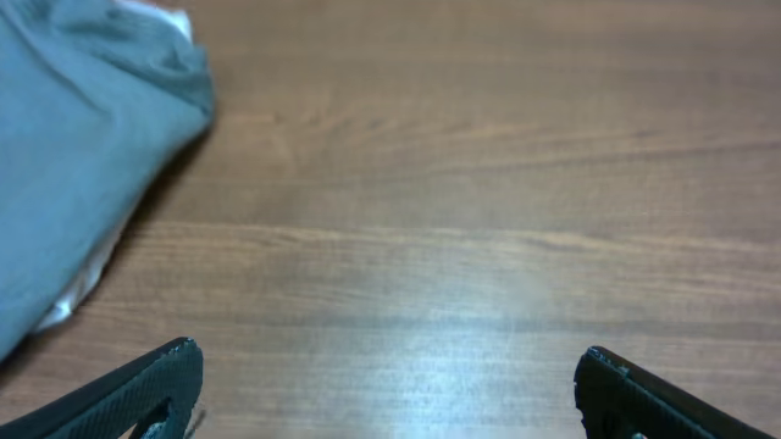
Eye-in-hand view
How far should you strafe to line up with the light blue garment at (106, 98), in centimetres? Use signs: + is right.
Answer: -19.1
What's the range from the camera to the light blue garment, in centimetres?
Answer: 26.3
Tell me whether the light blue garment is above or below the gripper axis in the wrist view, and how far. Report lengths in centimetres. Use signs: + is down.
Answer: -3.0
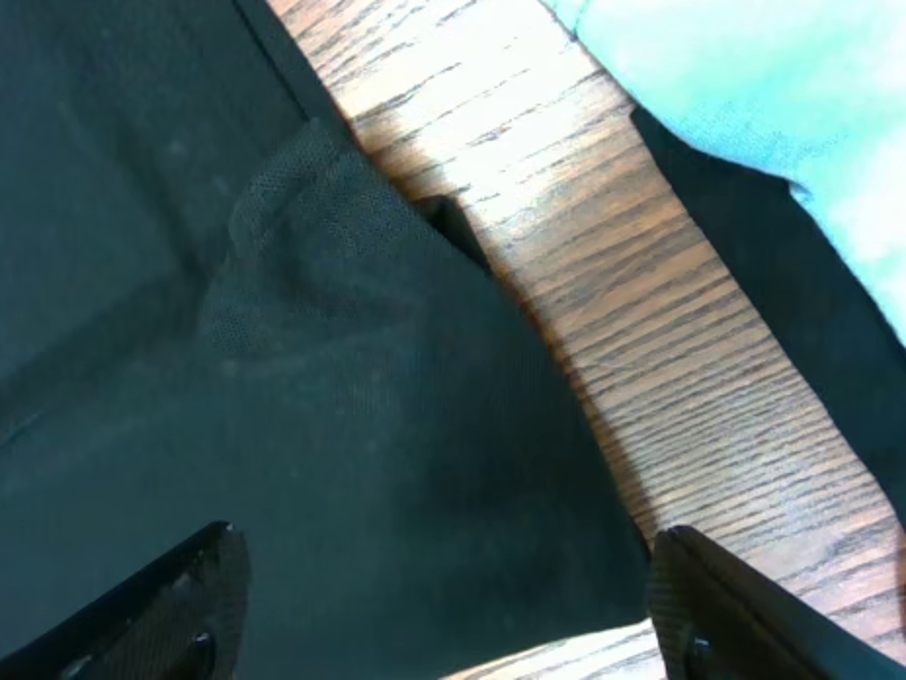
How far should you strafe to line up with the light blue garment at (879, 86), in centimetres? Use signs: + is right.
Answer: 8.5
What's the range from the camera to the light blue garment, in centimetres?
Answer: 12.4
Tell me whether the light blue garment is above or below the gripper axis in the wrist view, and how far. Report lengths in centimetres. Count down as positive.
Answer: -6.3
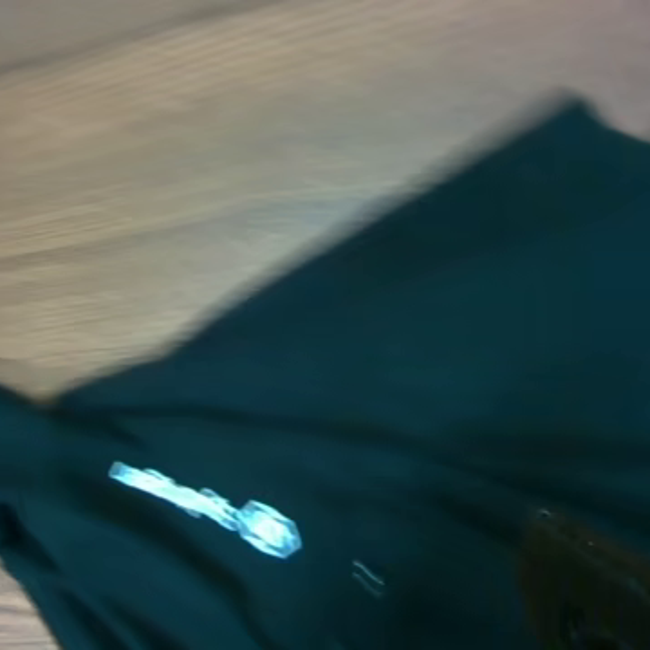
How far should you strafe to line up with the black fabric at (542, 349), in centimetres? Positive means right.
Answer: 15.3
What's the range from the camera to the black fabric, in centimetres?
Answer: 29.9
